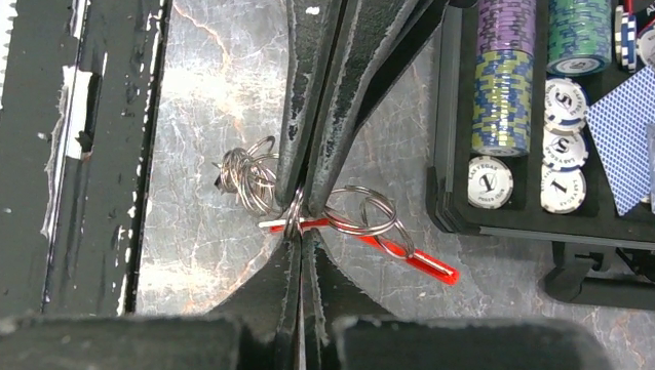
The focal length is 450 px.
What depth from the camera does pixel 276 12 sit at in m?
0.361

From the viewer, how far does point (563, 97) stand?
0.333m

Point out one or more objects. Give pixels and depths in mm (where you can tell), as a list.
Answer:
- open chip case (510,232): 306 mm
- keyring (392,246)

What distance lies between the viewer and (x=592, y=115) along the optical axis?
299mm

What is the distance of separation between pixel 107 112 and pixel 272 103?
0.131 metres

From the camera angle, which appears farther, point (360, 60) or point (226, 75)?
point (226, 75)

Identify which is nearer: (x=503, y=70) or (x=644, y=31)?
(x=503, y=70)

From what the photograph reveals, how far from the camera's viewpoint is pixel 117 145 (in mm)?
342

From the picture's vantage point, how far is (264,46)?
14.10 inches

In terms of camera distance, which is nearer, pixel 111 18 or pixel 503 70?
pixel 503 70

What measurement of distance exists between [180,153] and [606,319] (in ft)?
1.218

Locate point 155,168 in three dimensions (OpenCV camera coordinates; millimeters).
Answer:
(-136, -13, 345)

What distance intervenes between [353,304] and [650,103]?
325 millimetres

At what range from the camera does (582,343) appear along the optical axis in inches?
1.34

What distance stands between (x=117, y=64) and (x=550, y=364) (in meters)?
0.379

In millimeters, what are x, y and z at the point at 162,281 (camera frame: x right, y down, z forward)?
(-129, 75, 340)

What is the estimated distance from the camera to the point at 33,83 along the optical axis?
336 millimetres

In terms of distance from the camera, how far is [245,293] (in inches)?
3.59
